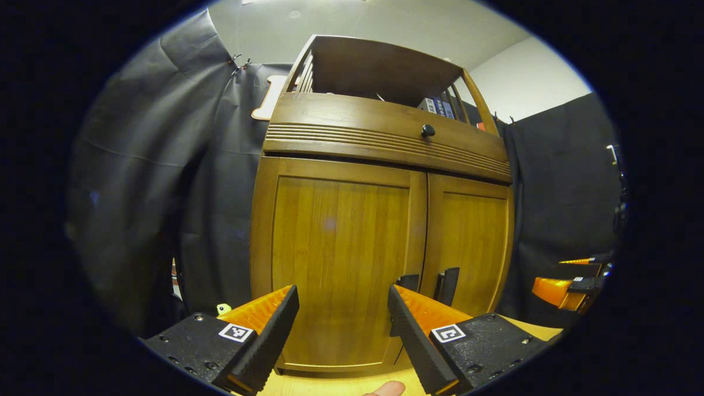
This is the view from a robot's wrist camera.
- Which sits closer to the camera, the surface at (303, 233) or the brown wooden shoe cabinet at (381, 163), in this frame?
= surface at (303, 233)
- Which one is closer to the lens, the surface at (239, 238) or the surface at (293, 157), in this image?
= surface at (293, 157)
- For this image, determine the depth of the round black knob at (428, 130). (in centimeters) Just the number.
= 29.1
